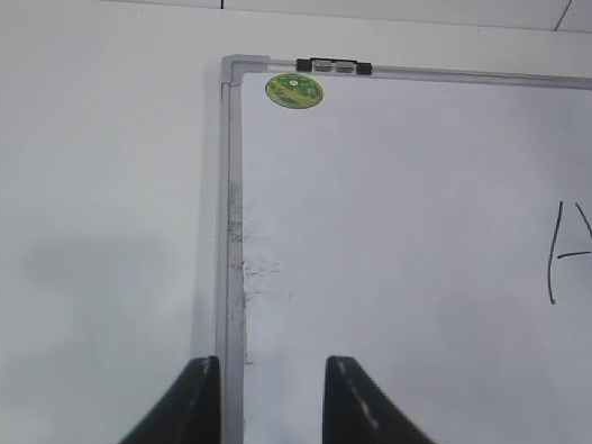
How far the fingers are from the round green sticker at (294, 91)? Tell me briefly.
411 millimetres away.
